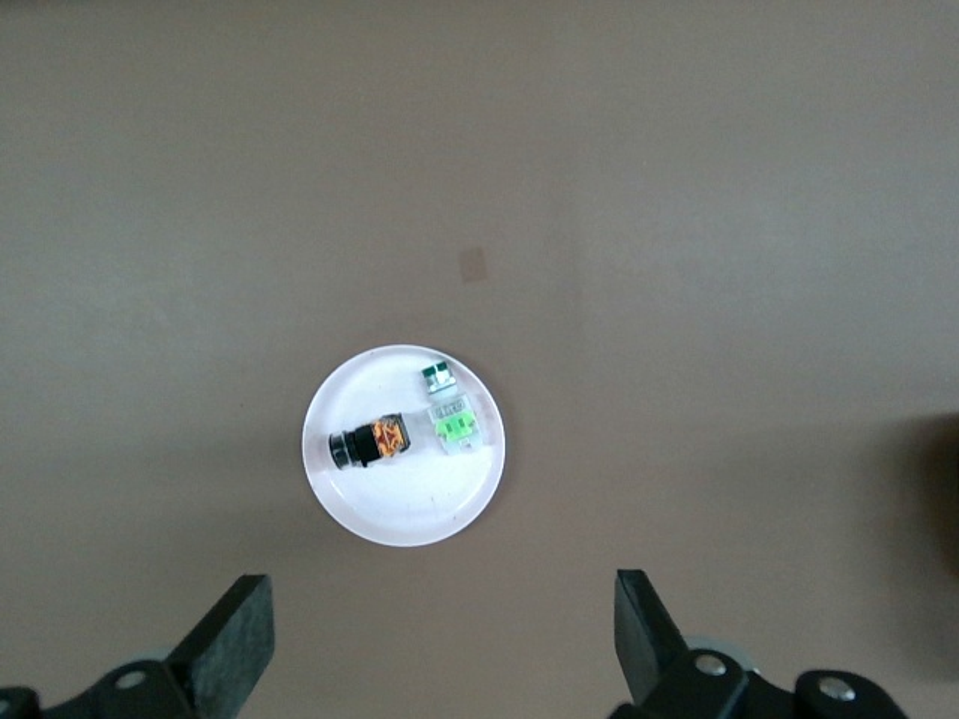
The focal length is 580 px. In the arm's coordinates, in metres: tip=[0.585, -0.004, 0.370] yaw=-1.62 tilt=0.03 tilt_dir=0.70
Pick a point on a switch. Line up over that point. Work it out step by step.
Switch: pixel (376, 441)
Spot straight below the gripper: (483, 408)
Error right in the image ≈ -0.094 m
Error up in the image ≈ -0.025 m
Image right, in the arm's axes = (cos(yaw), sin(yaw)) = (cos(-1.62), sin(-1.62)) = (-0.049, -0.999)
Image up, in the arm's axes = (-sin(yaw), cos(yaw)) = (0.999, -0.049)
Move = error right × image right + error up × image up = -0.094 × (-0.049, -0.999) + (-0.025) × (0.999, -0.049) = (-0.020, 0.095) m
Goal = tip + move = (0.585, -0.004) + (-0.020, 0.095) = (0.565, 0.091) m
Length of the move = √((-0.020)² + 0.095²) = 0.097 m
Lined up to begin with (within 0.02 m)? 0.097 ≥ 0.02, so no
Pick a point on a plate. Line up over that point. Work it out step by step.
Plate: pixel (406, 522)
Spot straight below the gripper: (483, 408)
Error right in the image ≈ -0.074 m
Error up in the image ≈ -0.107 m
Image right, in the arm's axes = (cos(yaw), sin(yaw)) = (cos(-1.62), sin(-1.62)) = (-0.049, -0.999)
Image up, in the arm's axes = (-sin(yaw), cos(yaw)) = (0.999, -0.049)
Move = error right × image right + error up × image up = -0.074 × (-0.049, -0.999) + (-0.107) × (0.999, -0.049) = (-0.103, 0.079) m
Goal = tip + move = (0.585, -0.004) + (-0.103, 0.079) = (0.482, 0.075) m
Length of the move = √((-0.103)² + 0.079²) = 0.130 m
Lined up to begin with (within 0.02 m)? 0.130 ≥ 0.02, so no
